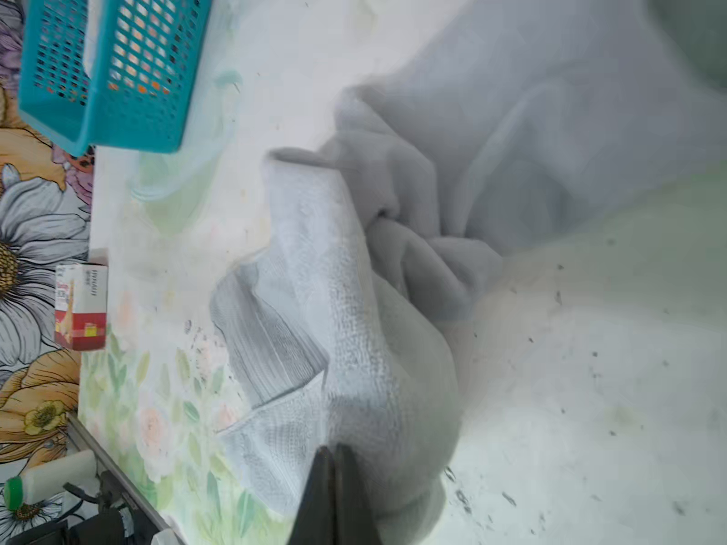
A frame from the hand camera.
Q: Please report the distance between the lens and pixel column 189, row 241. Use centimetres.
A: 35.8 centimetres.
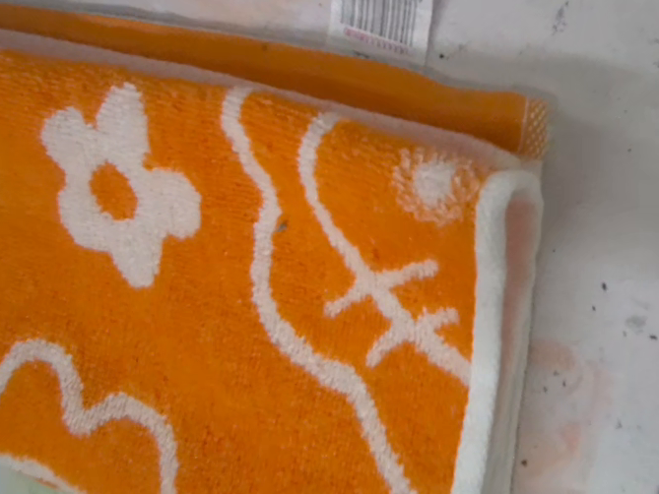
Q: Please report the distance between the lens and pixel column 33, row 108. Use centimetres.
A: 20.7 centimetres.
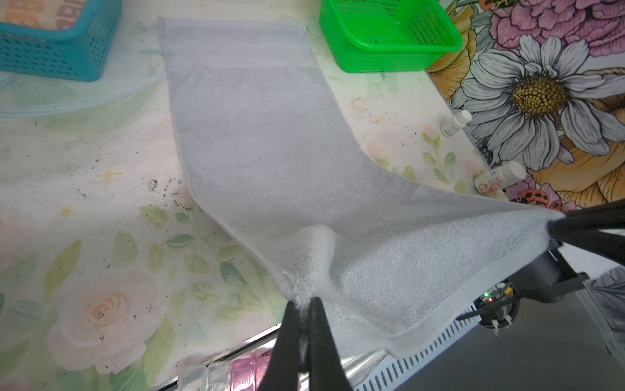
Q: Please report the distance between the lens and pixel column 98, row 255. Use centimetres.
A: 29.0 centimetres.
